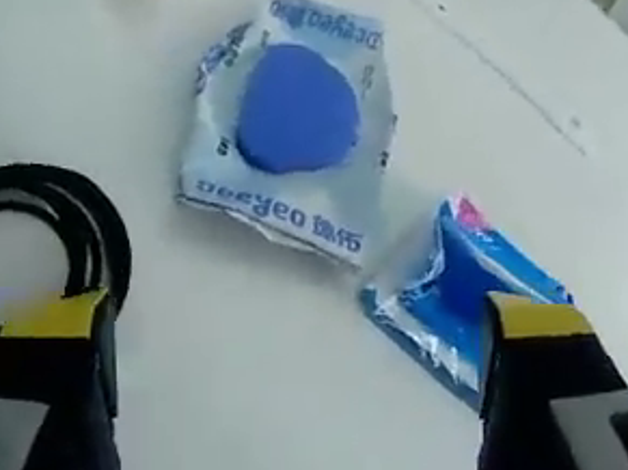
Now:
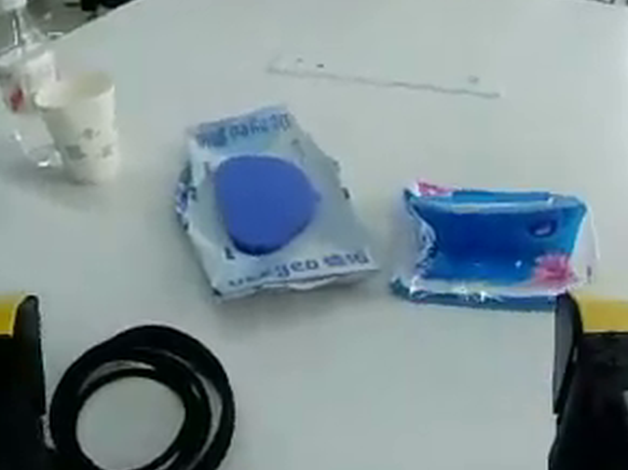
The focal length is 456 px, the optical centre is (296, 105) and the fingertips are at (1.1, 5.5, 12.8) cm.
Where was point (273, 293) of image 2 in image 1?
[237, 226]
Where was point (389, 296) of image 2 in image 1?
[353, 302]
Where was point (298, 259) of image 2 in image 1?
[288, 203]
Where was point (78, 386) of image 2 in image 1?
out of view
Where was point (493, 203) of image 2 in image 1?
[520, 279]
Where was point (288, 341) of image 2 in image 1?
[221, 284]
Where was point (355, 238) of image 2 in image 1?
[362, 217]
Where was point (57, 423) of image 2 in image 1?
out of view
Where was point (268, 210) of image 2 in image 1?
[295, 124]
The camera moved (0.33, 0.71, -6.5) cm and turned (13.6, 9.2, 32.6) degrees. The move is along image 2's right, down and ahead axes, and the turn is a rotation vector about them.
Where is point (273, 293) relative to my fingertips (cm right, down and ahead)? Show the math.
Same point in image 1: (237, 226)
Lens distortion: too large to triangulate
Depth ~ 27.6 cm
Right of the camera ~ -1.5 cm
Down from the camera ~ 12.2 cm
Offset = (right, down, depth) - fingertips = (-1.5, 12.2, 27.6) - (1.1, 5.5, 12.8) = (-2.6, 6.7, 14.8) cm
Between the fingers? no
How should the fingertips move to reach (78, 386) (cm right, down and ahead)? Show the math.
Same point in image 1: out of view, so can't triangulate
Depth ~ 19.8 cm
Right of the camera ~ -12.2 cm
Down from the camera ~ 15.8 cm
Offset = (right, down, depth) - fingertips = (-12.2, 15.8, 19.8) - (1.1, 5.5, 12.8) = (-13.3, 10.3, 7.0) cm
Between the fingers? no
